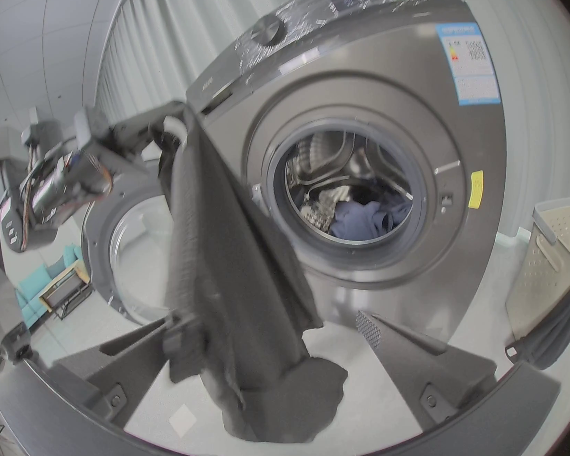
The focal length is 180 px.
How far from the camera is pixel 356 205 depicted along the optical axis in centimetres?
52.6

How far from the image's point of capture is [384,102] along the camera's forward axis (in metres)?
0.21

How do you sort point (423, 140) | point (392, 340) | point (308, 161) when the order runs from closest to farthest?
1. point (392, 340)
2. point (423, 140)
3. point (308, 161)

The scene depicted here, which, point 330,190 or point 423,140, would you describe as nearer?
point 423,140

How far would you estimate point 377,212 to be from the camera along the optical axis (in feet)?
1.57

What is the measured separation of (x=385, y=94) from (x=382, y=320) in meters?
0.28

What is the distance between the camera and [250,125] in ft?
1.10

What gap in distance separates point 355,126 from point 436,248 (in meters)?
0.26

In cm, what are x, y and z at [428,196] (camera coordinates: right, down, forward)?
(23.1, -4.9, 24.6)

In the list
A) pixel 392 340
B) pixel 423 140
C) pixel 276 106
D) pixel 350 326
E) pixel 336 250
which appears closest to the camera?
pixel 392 340

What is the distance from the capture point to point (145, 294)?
13.57 inches

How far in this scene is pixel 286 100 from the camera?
27.8 centimetres

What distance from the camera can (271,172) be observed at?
381 mm

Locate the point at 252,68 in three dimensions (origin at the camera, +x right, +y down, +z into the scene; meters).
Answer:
(-0.053, -0.285, 0.250)

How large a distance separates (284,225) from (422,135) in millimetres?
344

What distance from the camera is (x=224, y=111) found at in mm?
340

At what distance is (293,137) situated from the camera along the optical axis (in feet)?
1.01

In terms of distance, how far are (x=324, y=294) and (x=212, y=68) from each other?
654 mm

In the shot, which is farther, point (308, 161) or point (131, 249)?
point (308, 161)

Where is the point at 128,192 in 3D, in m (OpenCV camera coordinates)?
(-0.316, -0.070, 0.284)

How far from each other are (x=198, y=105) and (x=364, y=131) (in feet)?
1.23

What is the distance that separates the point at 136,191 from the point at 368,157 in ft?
2.03

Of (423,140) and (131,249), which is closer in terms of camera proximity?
(423,140)
